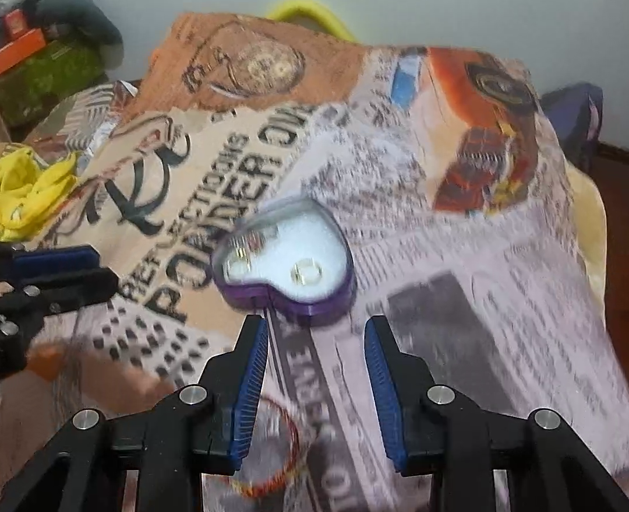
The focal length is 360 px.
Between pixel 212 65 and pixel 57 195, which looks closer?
pixel 57 195

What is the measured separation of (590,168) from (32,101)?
7.734 ft

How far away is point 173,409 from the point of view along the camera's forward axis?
73 mm

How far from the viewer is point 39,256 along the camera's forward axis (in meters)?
0.14

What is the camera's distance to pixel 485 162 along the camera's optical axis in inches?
14.36

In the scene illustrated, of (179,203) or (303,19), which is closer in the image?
(179,203)

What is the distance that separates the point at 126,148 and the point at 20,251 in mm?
425

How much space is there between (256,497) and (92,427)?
0.457 ft

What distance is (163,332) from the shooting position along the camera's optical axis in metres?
0.24

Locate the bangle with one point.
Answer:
(274, 448)

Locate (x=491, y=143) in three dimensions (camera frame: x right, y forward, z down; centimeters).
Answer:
(24.3, 43.3, -15.1)

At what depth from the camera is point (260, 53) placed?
21.81 inches

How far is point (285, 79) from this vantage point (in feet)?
1.78

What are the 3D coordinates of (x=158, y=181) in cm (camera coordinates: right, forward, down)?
(-16.0, 33.8, -7.5)

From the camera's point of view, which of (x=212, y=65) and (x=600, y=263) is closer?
(x=600, y=263)

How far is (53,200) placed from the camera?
472 mm

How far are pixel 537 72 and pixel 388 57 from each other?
94.2cm

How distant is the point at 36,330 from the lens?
0.366 ft
